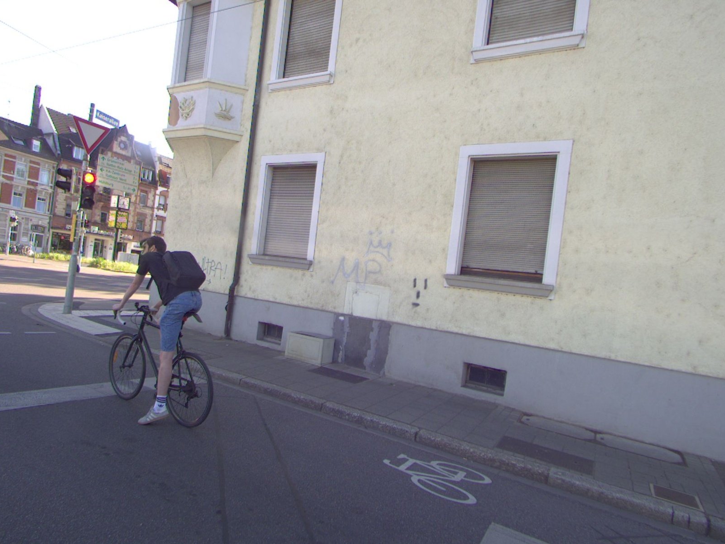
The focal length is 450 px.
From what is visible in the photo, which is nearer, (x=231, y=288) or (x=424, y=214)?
(x=424, y=214)

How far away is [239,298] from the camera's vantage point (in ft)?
28.9

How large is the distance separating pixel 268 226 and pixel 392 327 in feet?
11.1

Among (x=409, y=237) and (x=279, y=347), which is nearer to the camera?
(x=409, y=237)

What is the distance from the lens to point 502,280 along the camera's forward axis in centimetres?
668

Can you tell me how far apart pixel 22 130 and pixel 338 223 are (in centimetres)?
6254

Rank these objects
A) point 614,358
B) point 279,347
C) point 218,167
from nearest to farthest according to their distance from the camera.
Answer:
point 614,358 → point 279,347 → point 218,167

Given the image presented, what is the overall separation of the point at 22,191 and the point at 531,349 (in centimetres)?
6118

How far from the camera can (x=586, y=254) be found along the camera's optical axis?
6079 mm

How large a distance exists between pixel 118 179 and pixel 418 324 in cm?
810

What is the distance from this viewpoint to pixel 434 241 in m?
7.09

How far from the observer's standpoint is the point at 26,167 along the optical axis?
50198 millimetres

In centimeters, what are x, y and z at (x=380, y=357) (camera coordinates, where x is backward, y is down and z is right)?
(-726, 133, 30)

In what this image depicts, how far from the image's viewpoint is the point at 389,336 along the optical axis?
725 cm

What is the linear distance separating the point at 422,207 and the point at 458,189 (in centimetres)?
61

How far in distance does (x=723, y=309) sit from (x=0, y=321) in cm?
1127

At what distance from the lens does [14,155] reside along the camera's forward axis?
161 ft

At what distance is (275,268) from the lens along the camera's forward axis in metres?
8.52

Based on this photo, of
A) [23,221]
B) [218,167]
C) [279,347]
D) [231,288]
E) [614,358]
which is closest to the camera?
[614,358]

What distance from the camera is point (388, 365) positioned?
715 centimetres

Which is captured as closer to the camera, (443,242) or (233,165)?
(443,242)

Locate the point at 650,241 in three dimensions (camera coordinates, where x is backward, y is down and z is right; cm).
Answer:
(-576, -36, 356)

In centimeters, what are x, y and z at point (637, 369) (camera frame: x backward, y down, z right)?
(-565, 115, 337)
